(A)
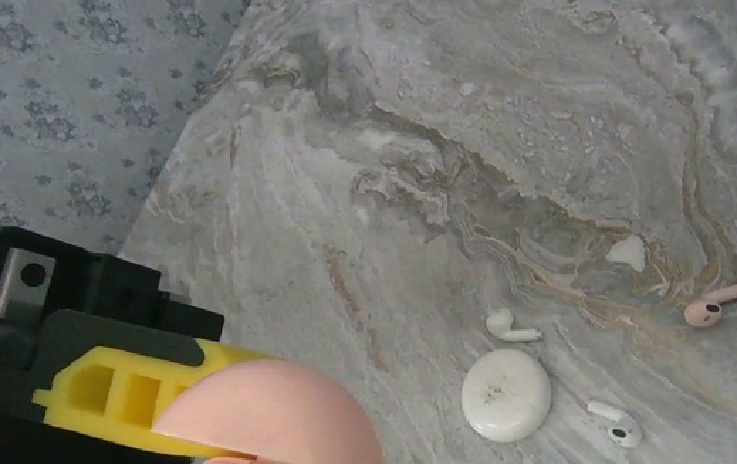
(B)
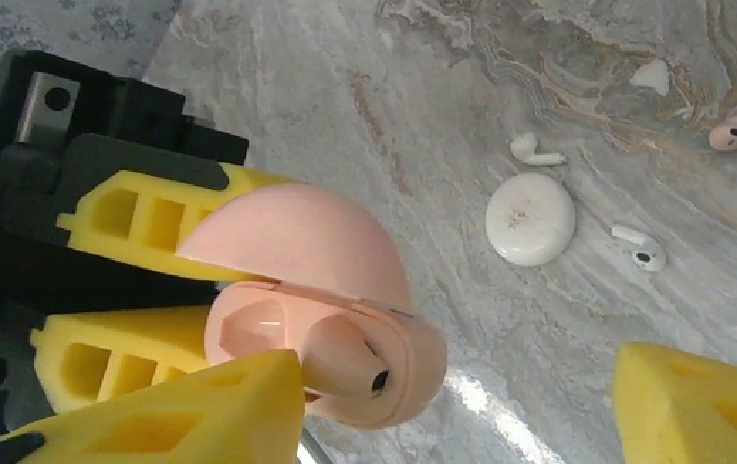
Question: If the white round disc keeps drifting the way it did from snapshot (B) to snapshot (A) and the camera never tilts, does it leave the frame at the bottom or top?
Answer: bottom

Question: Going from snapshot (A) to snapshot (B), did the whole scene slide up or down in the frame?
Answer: up

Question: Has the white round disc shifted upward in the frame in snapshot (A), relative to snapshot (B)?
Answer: no

